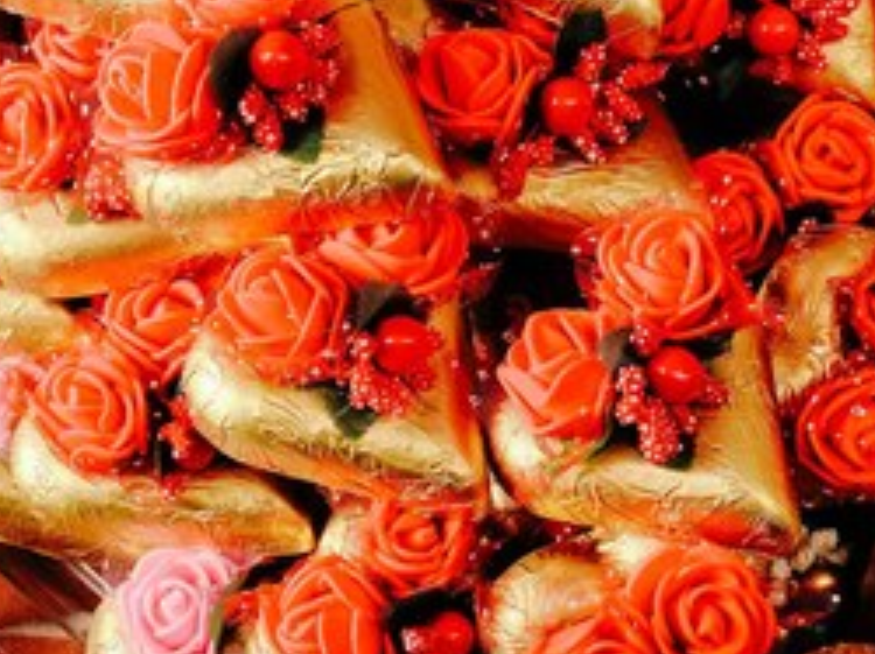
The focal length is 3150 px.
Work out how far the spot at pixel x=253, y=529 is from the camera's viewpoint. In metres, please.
The spot at pixel x=253, y=529 sits about 0.444 metres away.
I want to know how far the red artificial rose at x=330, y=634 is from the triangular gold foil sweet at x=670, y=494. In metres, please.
Just about 0.049 metres.
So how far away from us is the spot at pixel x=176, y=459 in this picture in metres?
0.437 metres.
